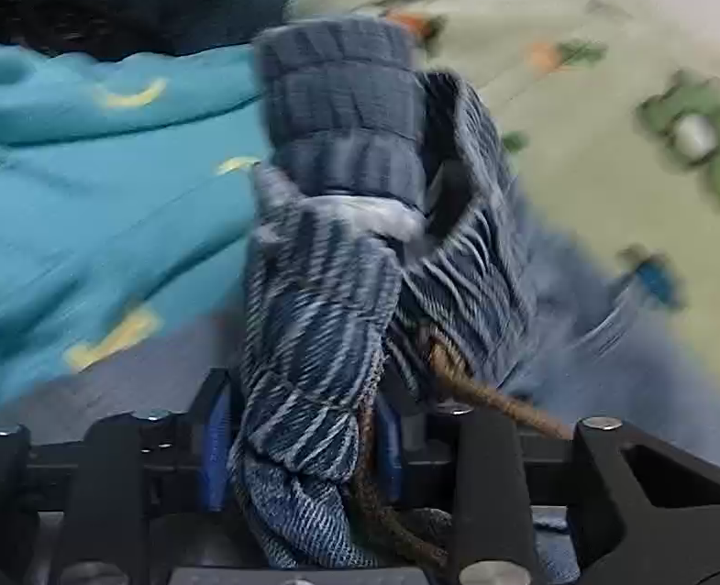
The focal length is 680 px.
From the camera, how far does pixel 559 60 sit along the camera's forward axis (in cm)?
59.6

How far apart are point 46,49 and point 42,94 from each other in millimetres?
469

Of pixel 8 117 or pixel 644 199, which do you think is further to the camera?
pixel 644 199

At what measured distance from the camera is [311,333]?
0.124m

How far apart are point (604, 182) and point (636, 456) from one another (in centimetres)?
48.9

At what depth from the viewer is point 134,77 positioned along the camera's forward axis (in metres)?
0.415

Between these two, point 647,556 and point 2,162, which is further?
point 2,162

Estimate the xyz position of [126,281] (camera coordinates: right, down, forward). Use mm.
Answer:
(-94, -3, 266)

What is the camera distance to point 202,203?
345 mm

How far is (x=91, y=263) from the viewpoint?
0.260 m

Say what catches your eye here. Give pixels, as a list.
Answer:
- brown drawstring (526, 414)

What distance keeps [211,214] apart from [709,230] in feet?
1.415

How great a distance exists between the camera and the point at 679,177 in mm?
560

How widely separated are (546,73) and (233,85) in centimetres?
28.1

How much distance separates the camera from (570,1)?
71.4 centimetres

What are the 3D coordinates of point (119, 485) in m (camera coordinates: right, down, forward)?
(-0.028, 0.023, 0.076)

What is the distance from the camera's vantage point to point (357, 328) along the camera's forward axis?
12.4 cm

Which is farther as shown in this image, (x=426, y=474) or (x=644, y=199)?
(x=644, y=199)
